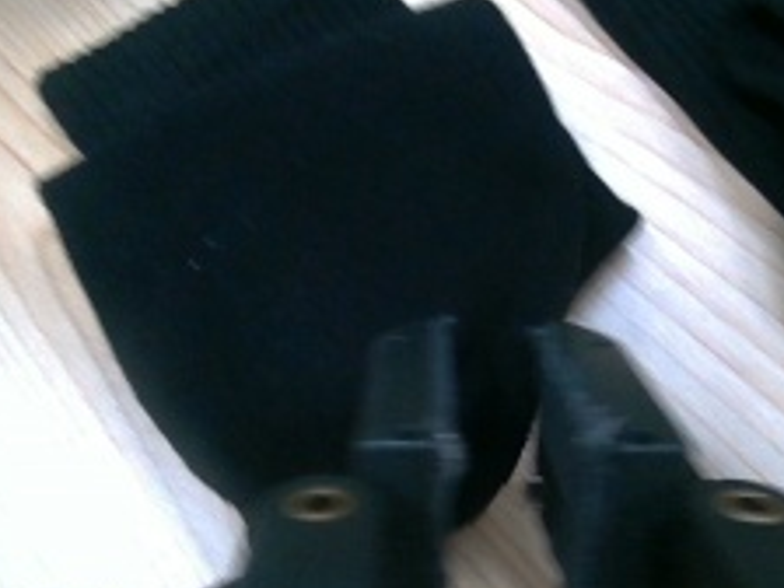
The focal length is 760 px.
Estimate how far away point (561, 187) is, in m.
0.108
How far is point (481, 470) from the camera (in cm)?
9.6
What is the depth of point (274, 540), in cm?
6.4
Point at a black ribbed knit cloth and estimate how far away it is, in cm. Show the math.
Location: (330, 187)
Opposite edges: (132, 381), (548, 104)
Apparent size = sqrt((548 - 132)^2 + (381 - 104)^2) = 500 px
Actual size: about 7.2 cm
Depth = focal length * actual size / apparent size = 760 * 7.2 / 500 = 10.9 cm
